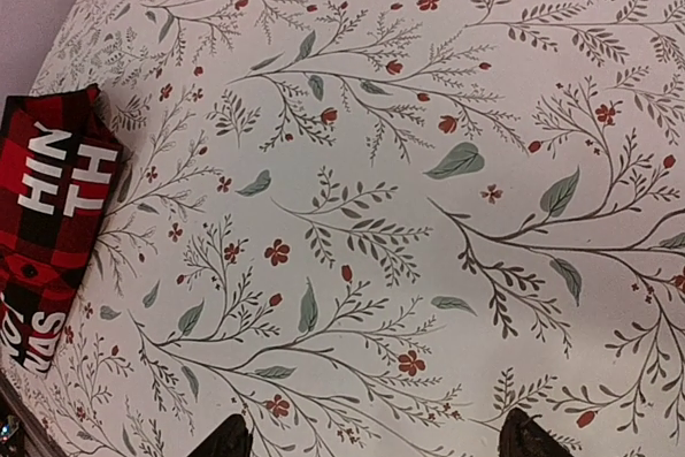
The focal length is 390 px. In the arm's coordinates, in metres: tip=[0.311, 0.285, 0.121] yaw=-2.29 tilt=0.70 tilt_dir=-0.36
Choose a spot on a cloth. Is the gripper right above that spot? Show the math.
Cloth: at (60, 157)
Where the gripper would land: (434, 372)
Offset right in the picture ≈ -0.260 m
Offset up in the picture ≈ 0.144 m
Picture right, in the arm's axes = (cos(yaw), sin(yaw)) = (cos(-2.29), sin(-2.29)) = (-0.659, -0.752)
Picture up, in the arm's axes = (-sin(yaw), cos(yaw)) = (0.752, -0.659)
Move = offset right * picture right + offset up * picture up = -0.260 * (-0.659, -0.752) + 0.144 * (0.752, -0.659) = (0.280, 0.101) m
New position = tip + move = (0.311, 0.285) + (0.280, 0.101) = (0.591, 0.386) m
Distance to move = sqrt(0.280^2 + 0.101^2) = 0.298 m
Lined up (within 0.02 m)? 0.298 >= 0.02, so no
